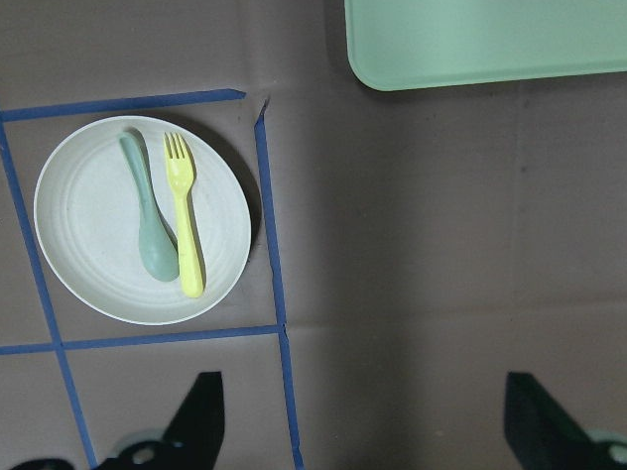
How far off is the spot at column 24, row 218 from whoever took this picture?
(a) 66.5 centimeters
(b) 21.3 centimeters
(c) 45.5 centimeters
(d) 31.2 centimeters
c
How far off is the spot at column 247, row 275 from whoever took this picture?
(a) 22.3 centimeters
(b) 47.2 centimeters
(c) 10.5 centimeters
b
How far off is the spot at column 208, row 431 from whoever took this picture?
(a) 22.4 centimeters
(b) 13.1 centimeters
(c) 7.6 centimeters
b
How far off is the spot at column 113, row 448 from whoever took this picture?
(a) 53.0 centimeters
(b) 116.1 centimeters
a
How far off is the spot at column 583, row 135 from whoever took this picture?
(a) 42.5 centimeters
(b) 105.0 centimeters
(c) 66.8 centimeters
a
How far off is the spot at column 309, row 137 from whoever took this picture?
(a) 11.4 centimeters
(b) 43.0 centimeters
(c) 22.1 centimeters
b
